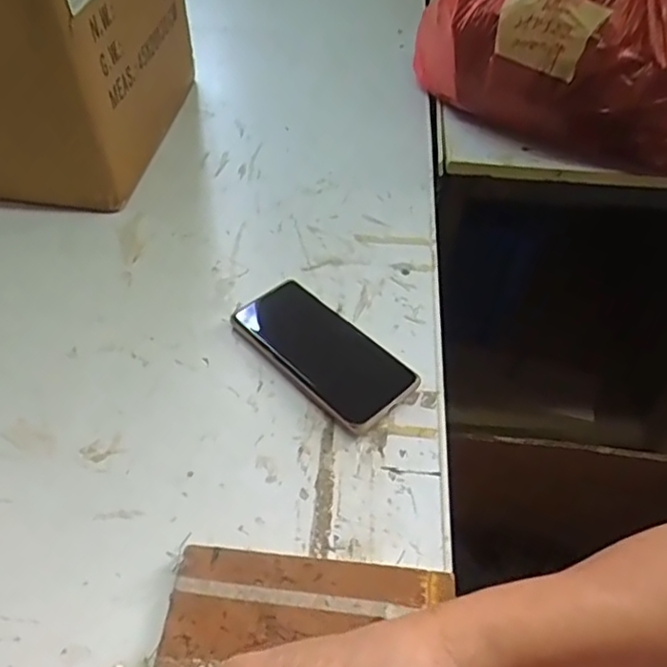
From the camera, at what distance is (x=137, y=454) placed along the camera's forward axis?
481mm

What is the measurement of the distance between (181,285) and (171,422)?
0.508ft

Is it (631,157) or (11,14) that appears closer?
(11,14)

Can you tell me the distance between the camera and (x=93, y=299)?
0.577 metres

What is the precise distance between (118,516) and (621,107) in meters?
0.588

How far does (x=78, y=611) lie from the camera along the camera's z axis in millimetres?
408

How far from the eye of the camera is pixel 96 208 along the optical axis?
64.9 cm

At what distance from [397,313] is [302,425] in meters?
0.144

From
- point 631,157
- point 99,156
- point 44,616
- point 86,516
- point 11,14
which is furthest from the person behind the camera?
point 631,157

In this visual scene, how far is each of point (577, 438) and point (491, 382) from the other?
205 millimetres

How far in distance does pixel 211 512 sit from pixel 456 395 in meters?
0.840

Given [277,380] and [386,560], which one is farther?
[277,380]

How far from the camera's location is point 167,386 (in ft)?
1.714

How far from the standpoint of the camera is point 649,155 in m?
0.677

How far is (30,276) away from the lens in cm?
58.7

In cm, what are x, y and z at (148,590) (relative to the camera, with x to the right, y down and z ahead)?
(-12.0, 16.7, 41.6)

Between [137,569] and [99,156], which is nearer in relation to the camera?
[137,569]

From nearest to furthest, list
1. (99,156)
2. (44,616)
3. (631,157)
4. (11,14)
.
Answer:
(44,616) < (11,14) < (99,156) < (631,157)

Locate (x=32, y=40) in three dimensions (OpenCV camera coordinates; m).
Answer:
(-0.247, -0.240, 0.525)

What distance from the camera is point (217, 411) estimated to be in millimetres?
507

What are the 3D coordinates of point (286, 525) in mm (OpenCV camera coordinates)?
(-33, 135, 449)

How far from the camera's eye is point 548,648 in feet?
0.846

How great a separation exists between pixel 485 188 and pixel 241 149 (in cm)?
28.7
